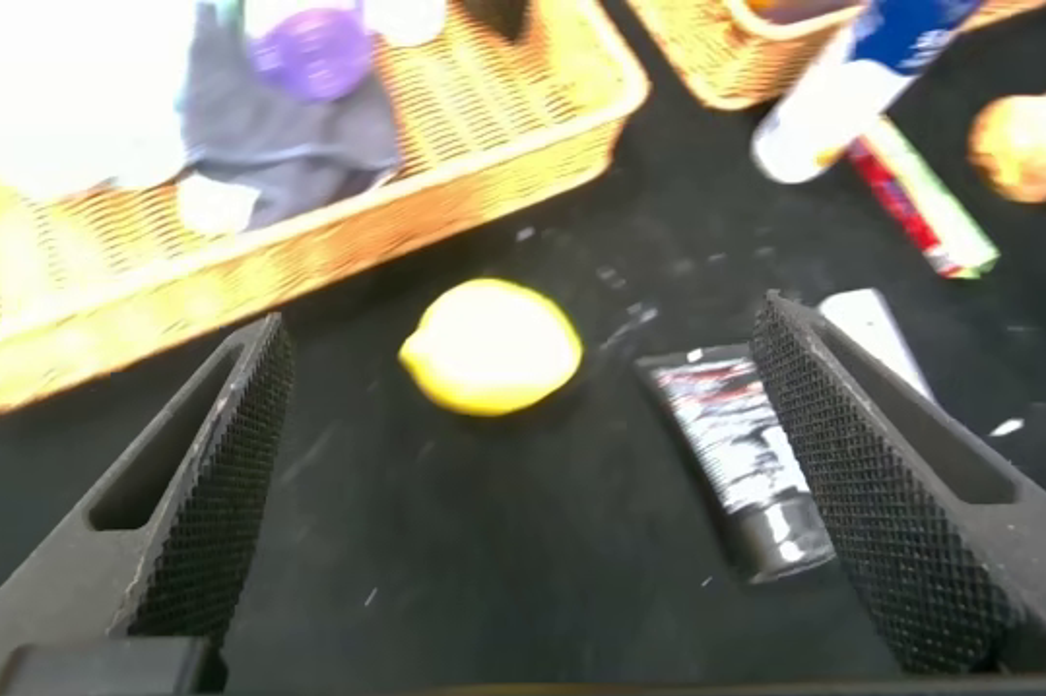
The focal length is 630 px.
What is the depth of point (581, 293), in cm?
38.2
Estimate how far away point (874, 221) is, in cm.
43.3
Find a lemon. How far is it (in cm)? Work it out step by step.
Location: (490, 355)
Edges: (424, 392), (554, 305)
Size in pixels = sqrt((554 - 424)^2 + (392 - 305)^2) = 156 px
True size ≈ 8.0 cm
Depth = focal length * true size / size in pixels = 630 * 8.0 / 156 = 32.3 cm
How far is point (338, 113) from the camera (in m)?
0.347
